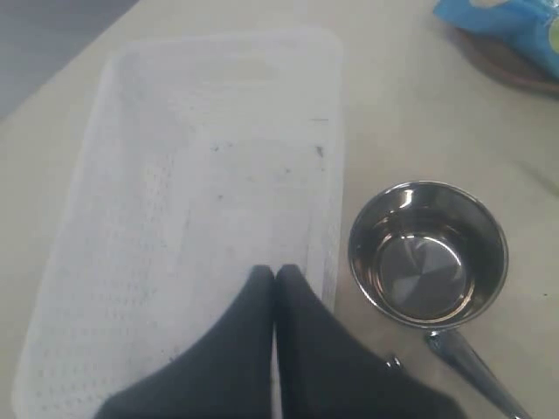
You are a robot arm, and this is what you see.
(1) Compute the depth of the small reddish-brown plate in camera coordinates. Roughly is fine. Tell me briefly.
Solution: Looks like 291 millimetres.
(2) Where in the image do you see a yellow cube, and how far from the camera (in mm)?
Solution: There isn't a yellow cube in this view.
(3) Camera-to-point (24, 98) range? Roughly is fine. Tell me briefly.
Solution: 422 millimetres, roughly.
